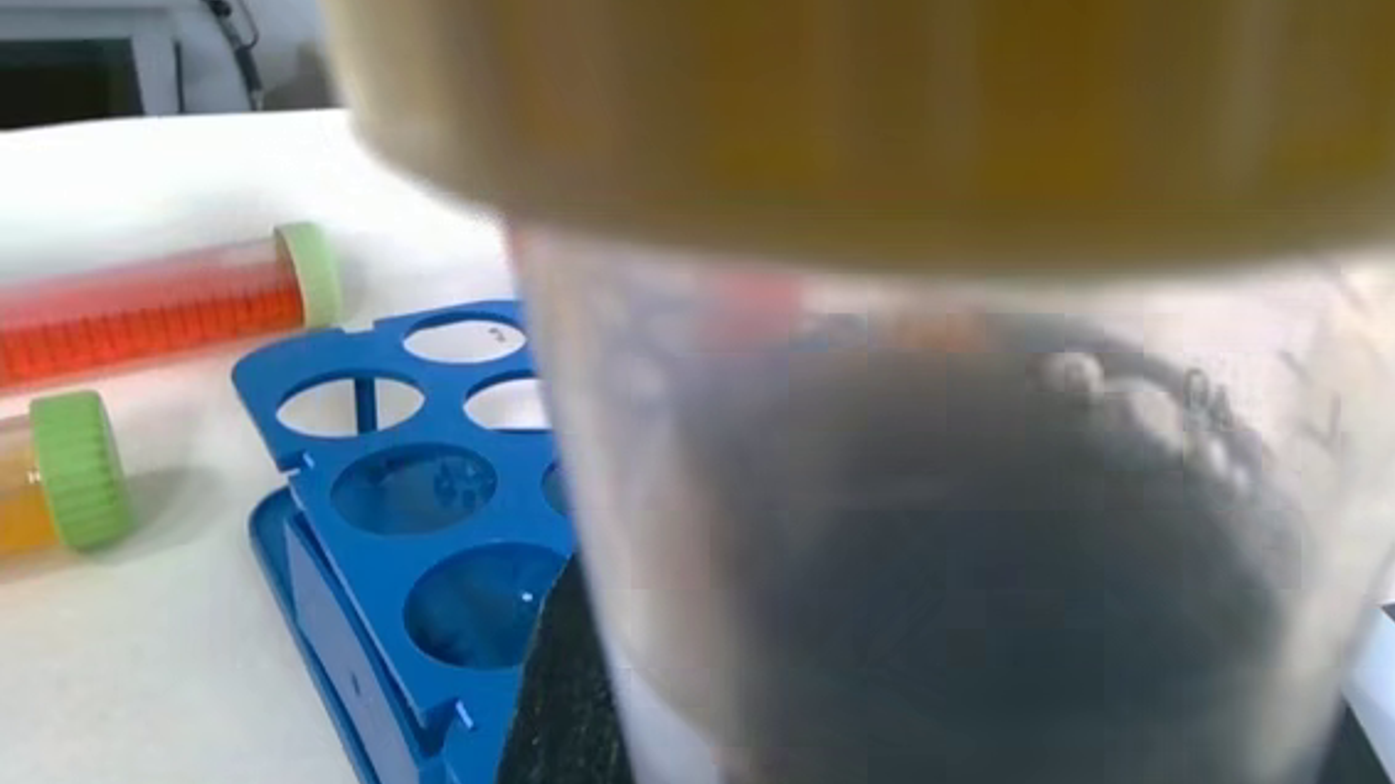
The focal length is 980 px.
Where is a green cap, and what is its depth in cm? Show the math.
Pixel: (75, 437)
Edges: (62, 395), (97, 546)
Apparent size = √((97 − 62)² + (546 − 395)²) = 155 px
True size ≈ 3.6 cm
Distance from the camera = focal length × true size / apparent size = 980 × 3.6 / 155 = 22.8 cm
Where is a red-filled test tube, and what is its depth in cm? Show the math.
Pixel: (183, 302)
Edges: (155, 261), (173, 353)
Apparent size = √((173 − 155)² + (353 − 261)²) = 94 px
True size ≈ 2.9 cm
Distance from the camera = focal length × true size / apparent size = 980 × 2.9 / 94 = 30.2 cm
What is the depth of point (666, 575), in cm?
6.1
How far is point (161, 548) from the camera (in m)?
0.22
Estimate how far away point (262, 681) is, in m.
0.19
